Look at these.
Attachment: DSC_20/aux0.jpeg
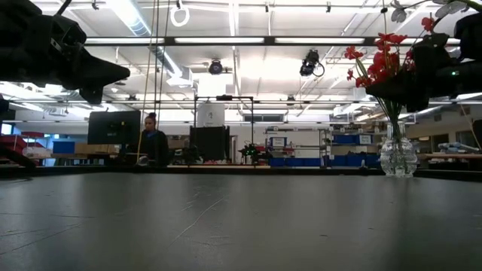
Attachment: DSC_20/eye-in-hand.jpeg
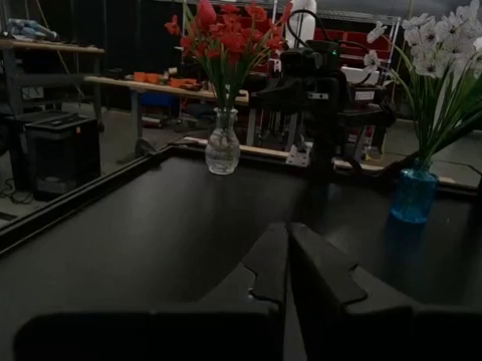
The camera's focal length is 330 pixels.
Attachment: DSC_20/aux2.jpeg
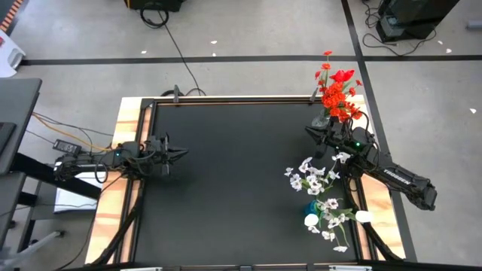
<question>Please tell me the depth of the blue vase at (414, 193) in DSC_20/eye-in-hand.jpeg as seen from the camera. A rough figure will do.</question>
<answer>546 mm</answer>
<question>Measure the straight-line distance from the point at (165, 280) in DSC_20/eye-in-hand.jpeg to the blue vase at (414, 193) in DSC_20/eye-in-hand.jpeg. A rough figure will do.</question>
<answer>434 mm</answer>
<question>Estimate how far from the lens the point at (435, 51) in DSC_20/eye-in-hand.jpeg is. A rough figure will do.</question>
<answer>385 mm</answer>
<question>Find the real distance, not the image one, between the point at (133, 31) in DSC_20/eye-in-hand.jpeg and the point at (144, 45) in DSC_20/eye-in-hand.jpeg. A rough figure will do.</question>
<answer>219 mm</answer>
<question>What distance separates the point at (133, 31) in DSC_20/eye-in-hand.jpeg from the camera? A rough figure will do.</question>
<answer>4068 mm</answer>
